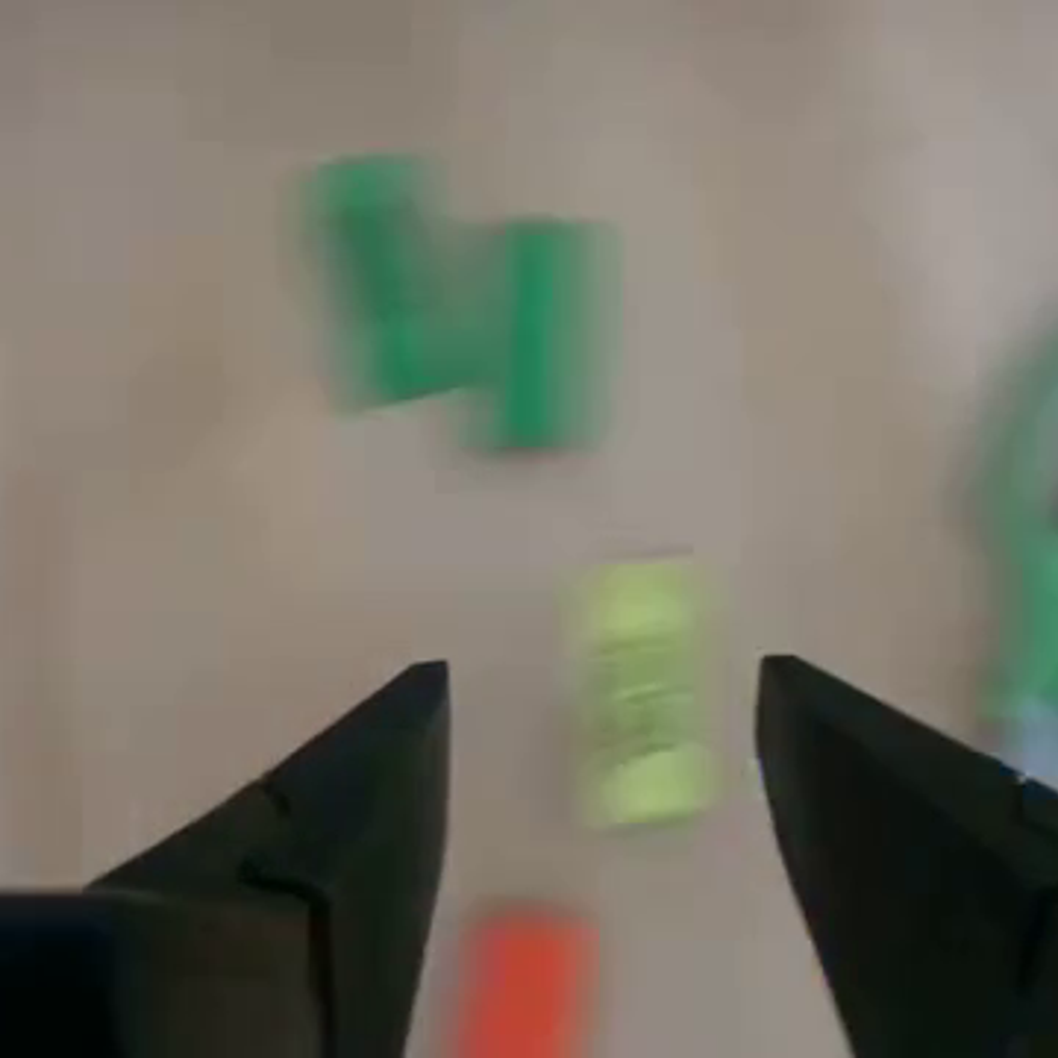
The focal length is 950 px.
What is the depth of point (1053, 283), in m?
0.210
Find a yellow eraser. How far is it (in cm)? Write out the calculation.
Pixel: (639, 697)
Edges: (641, 560), (650, 824)
Size in the image = √((650 − 641)² + (824 − 560)²) = 264 px
Actual size ≈ 5.2 cm
Distance from the camera = focal length × actual size ÷ size in the image = 950 × 5.2 ÷ 264 = 18.7 cm
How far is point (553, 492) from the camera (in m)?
0.192
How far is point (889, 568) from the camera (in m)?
0.198
